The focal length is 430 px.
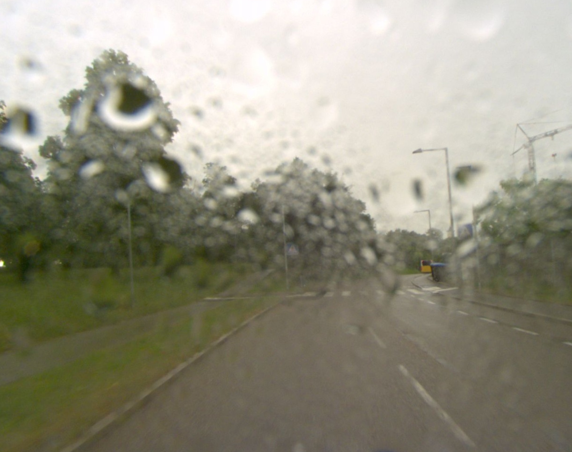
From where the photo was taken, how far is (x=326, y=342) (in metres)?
9.42

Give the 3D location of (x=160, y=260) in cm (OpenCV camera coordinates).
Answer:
(-1353, 394, 4744)

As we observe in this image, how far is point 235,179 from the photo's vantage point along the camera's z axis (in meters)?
66.2

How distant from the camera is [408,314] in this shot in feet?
45.7

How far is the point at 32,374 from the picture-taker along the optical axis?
7627mm

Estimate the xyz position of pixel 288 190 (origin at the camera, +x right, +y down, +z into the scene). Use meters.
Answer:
(0.39, -3.22, 40.90)

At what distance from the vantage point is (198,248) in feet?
160

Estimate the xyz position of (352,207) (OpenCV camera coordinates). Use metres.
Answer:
(6.87, -1.78, 43.37)

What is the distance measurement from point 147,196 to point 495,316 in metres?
22.7

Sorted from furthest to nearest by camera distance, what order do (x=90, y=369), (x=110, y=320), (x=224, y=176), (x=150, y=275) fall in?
(x=224, y=176), (x=150, y=275), (x=110, y=320), (x=90, y=369)

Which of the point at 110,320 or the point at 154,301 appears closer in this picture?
the point at 110,320

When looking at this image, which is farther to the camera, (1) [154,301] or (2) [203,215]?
(2) [203,215]

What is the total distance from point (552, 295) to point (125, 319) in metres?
15.3

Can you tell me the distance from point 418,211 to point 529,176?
26.2 m

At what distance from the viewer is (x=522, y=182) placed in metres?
27.1

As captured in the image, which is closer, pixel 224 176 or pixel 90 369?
pixel 90 369

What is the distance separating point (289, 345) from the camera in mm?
9247

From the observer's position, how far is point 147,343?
9850mm

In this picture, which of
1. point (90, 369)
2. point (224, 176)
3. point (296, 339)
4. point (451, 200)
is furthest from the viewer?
point (224, 176)

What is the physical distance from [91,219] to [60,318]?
56.4 ft

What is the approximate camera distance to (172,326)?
42.2 feet

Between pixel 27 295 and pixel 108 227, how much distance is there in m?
13.0

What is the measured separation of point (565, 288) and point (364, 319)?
8589mm
